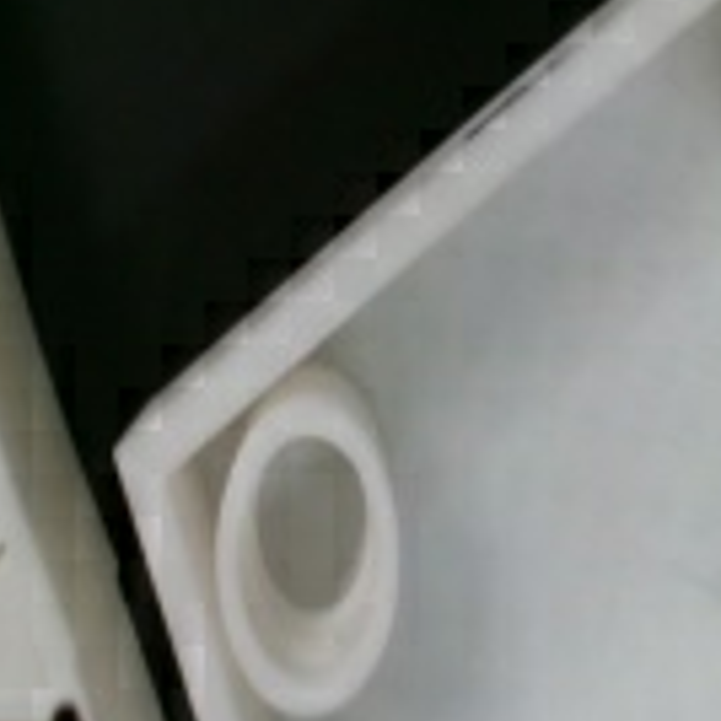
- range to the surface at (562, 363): 7.0 inches
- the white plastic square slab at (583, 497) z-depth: 7.1 inches
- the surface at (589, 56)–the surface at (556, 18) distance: 1.2 inches
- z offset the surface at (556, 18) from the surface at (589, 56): 1.1 inches
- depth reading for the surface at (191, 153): 6.8 inches
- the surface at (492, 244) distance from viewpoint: 6.9 inches
